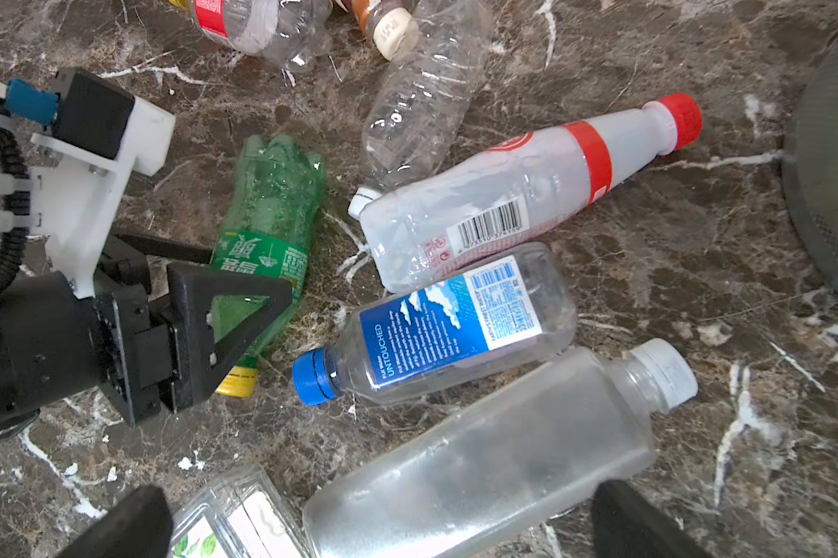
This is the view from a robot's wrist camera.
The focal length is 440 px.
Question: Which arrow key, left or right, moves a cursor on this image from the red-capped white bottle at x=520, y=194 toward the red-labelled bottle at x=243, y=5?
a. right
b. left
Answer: b.

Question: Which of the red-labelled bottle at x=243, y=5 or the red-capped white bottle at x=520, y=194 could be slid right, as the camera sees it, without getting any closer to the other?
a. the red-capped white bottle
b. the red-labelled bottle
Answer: a.

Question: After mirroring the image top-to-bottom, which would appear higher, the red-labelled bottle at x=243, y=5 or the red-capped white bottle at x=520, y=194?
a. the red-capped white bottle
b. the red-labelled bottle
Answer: a.

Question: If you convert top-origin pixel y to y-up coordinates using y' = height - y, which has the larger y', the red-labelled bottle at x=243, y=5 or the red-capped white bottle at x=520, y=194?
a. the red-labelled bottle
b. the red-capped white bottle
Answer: a.

